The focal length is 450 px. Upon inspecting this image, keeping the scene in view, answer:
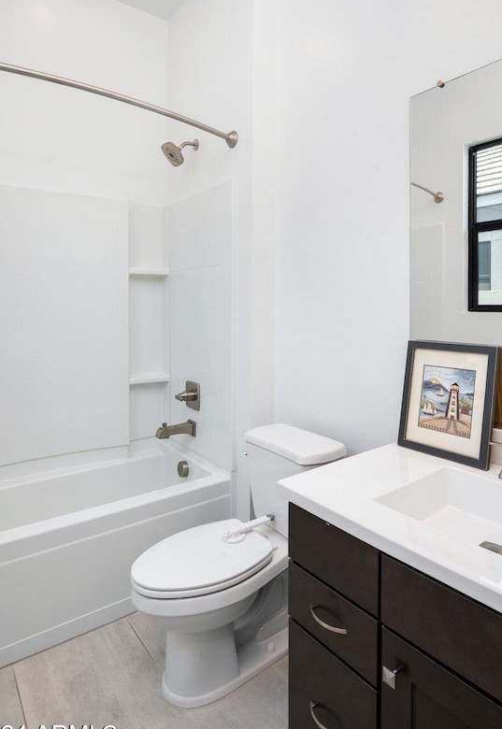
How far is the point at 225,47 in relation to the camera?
6.80 feet

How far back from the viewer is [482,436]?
3.79 ft

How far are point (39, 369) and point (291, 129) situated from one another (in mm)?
1672

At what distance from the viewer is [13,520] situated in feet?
7.27

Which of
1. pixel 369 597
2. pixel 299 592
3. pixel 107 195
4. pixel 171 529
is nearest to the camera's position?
pixel 369 597

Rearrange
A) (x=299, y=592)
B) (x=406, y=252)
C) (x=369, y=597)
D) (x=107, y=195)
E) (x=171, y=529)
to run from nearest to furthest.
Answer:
(x=369, y=597)
(x=299, y=592)
(x=406, y=252)
(x=171, y=529)
(x=107, y=195)

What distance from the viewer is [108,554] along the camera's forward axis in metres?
1.88

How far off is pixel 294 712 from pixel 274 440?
2.55 feet

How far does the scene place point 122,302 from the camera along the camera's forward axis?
251 cm

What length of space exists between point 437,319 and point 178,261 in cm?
160

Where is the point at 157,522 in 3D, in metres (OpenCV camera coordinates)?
(-0.39, 0.67, 1.98)

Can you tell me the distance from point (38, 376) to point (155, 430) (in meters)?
0.75

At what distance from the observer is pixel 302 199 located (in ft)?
6.07

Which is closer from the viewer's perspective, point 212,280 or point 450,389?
point 450,389

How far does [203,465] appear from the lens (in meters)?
2.32

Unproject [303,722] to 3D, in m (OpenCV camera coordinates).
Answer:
(0.13, 0.89, 1.17)

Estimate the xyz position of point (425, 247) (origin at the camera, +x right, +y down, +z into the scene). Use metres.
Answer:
(0.54, -0.36, 1.36)

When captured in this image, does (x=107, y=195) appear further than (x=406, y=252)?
Yes

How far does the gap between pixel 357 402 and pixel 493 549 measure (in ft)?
2.47

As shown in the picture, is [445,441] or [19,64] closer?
[445,441]

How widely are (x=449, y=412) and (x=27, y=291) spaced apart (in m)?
2.00

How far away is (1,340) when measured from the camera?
2.22 m

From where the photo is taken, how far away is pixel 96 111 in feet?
7.93
